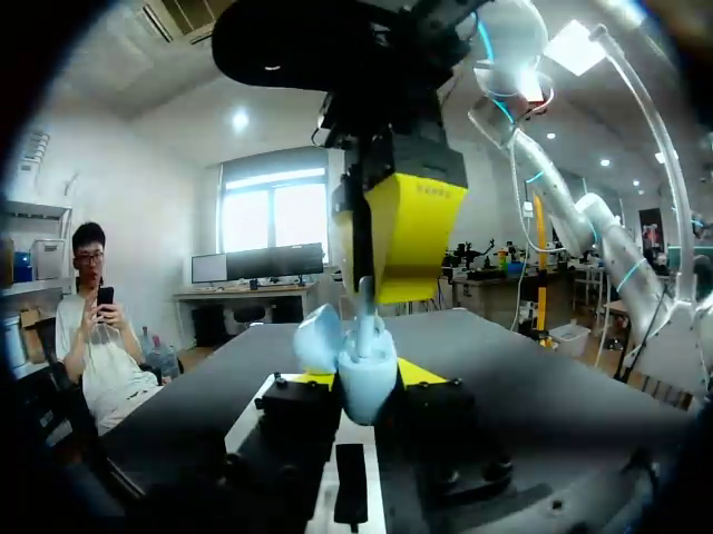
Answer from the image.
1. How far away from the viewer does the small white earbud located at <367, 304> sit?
Approx. 85 mm.
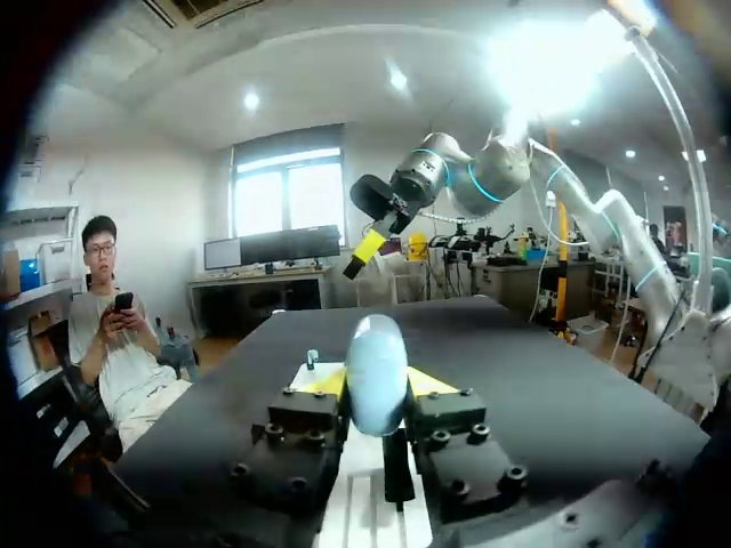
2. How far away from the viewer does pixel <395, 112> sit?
Approx. 2374 mm.
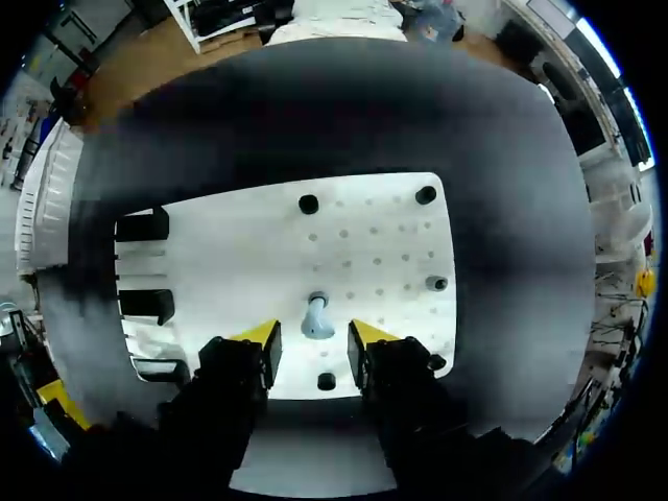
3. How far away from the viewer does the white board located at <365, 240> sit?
Approx. 143 mm.
